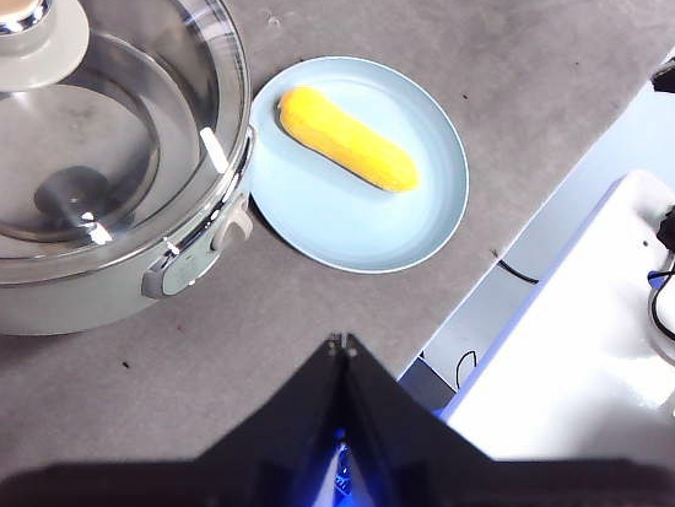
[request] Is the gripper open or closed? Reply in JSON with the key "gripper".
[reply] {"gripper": "closed"}
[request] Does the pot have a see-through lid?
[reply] Yes, the pot's lid is see-through.
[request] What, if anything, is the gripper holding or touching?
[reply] Nothing
[request] Estimate the distance between the camera and the light blue plate @ (x=419, y=221).
[reply] The estimated depth of the light blue plate @ (x=419, y=221) from the camera is 48.0 centimetres.
[request] Checking: how far is pixel (x=498, y=176) from my camera right now?
[reply] In camera coordinates, pixel (x=498, y=176) has a depth of 52.7 centimetres.
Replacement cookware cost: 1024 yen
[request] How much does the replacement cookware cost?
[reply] 1024 yen
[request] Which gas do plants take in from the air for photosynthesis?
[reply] Carbon dioxide
[request] Estimate how far from the lens the sage-green steamer @ (x=76, y=306) is.
[reply] The sage-green steamer @ (x=76, y=306) is at a depth of 31.0 centimetres.
